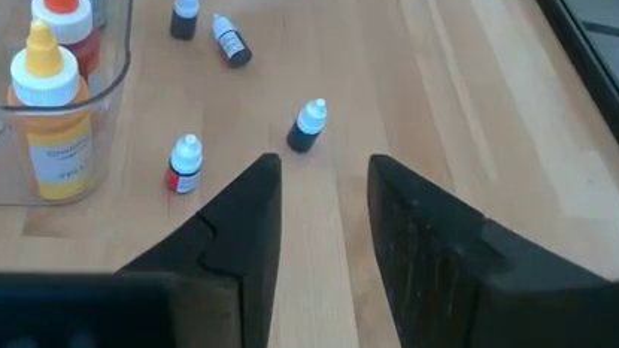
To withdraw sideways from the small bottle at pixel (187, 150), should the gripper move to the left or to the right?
right
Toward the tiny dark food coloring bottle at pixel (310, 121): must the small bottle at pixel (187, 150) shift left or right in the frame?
right
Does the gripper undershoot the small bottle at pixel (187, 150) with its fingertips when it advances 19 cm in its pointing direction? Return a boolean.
false
